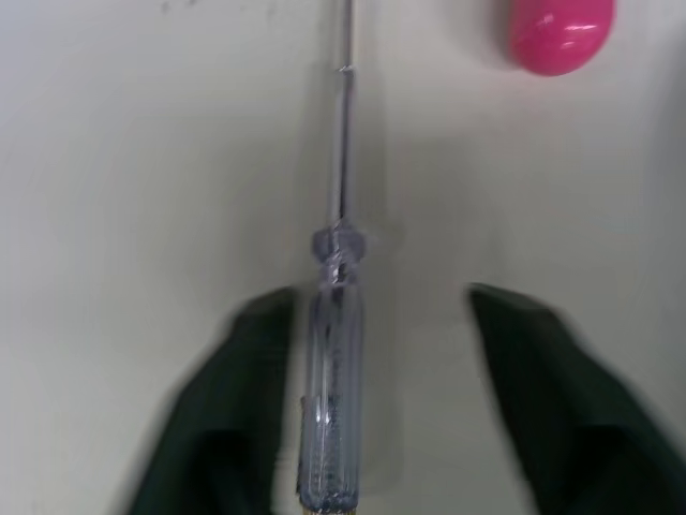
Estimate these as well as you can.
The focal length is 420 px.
**Question:** depth check: the small screwdriver at [334, 408] vs the spot at pixel [617, 400], which is farther
a. the small screwdriver at [334, 408] b. the spot at pixel [617, 400]
**Answer:** a. the small screwdriver at [334, 408]

**Question:** Estimate the distance from the camera to the spot at pixel [343, 194].
a. 32.1 centimeters b. 10.1 centimeters c. 5.7 centimeters d. 18.0 centimeters
**Answer:** b. 10.1 centimeters

**Question:** What's the 3D distance the small screwdriver at [334, 408] to the spot at pixel [472, 295]?
a. 4.1 centimeters b. 2.3 centimeters
**Answer:** a. 4.1 centimeters

**Question:** The spot at pixel [332, 308] to the spot at pixel [500, 21], how far?
a. 5.4 centimeters b. 2.3 centimeters c. 3.5 centimeters d. 8.4 centimeters
**Answer:** d. 8.4 centimeters

**Question:** How much distance lies between the spot at pixel [343, 194] and the spot at pixel [510, 41], point to point?
a. 5.6 centimeters b. 2.0 centimeters c. 3.3 centimeters
**Answer:** a. 5.6 centimeters

**Question:** Find the distance between the spot at pixel [482, 204] and the spot at pixel [617, 400].
a. 5.6 centimeters b. 2.8 centimeters c. 1.4 centimeters d. 10.9 centimeters
**Answer:** a. 5.6 centimeters

**Question:** Tell me how far into the scene the spot at pixel [482, 204] sits, measured from the camera.
a. 7.1 centimeters b. 10.6 centimeters
**Answer:** b. 10.6 centimeters

